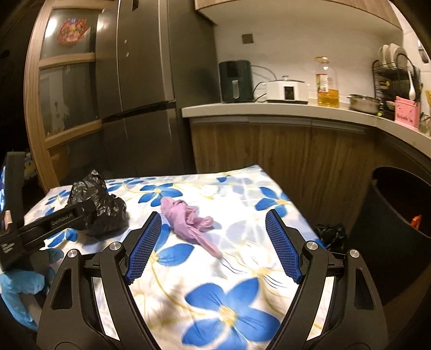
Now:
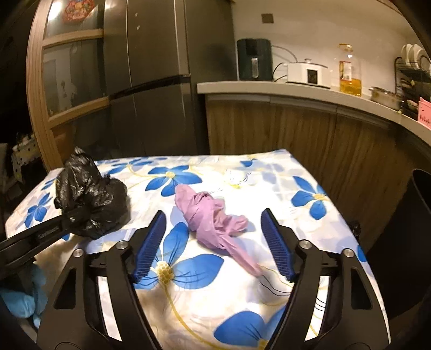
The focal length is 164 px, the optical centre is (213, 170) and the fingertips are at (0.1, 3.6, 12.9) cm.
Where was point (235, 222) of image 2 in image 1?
[203, 220]
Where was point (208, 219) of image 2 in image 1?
[180, 216]
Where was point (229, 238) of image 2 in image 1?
[199, 232]
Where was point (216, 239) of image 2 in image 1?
[187, 230]
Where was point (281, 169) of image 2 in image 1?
[250, 182]
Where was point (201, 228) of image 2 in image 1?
[176, 222]
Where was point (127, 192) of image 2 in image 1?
[124, 204]
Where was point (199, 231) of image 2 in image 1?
[175, 226]
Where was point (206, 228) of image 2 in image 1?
[179, 222]
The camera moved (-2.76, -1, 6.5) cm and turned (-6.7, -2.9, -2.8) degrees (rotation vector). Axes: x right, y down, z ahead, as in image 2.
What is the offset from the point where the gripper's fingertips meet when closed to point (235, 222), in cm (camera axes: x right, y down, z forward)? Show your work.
Same point in image 1: (203, 220)
Lens distortion: too large to triangulate
Depth ≈ 16.0 cm
Right of the camera ≈ 2.3 cm
Down from the camera ≈ 5.2 cm
Offset = (right, down, depth) - fingertips = (2.3, 5.2, 16.0) - (0.1, 3.6, 12.9) = (2.2, 1.6, 3.1) cm
If I closed now, would that point be between the fingertips? no
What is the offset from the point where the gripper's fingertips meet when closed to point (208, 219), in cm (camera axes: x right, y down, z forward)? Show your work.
Same point in image 1: (180, 216)
Lens distortion: small
Corrected for the turn = (180, 216) rotated by (6.7, 2.9, 2.8) degrees = (188, 194)
Shift in y = 194 - 219 = -25 px
Pixels from centre = 194 - 170 = 24 px
Depth = (focal length * move down - pixels from centre * move ahead) / shift = (164 * (-1) - 24 * 6.5) / (-25) = (-164 - 156) / (-25) = -320 / (-25) = 12.8 cm
Right of the camera = (x - centre x) * depth / focal length = (208 - 213) * 12.8 / 164 = -0.4 cm
Down from the camera = (y - centre y) * depth / focal length = (219 - 170) * 12.8 / 164 = 3.8 cm
Offset = (right, down, depth) - fingertips = (-0.4, 3.8, 12.8) - (0.1, 3.6, 12.9) = (-0.5, 0.2, -0.1) cm
If I closed now, would that point be between the fingertips? yes
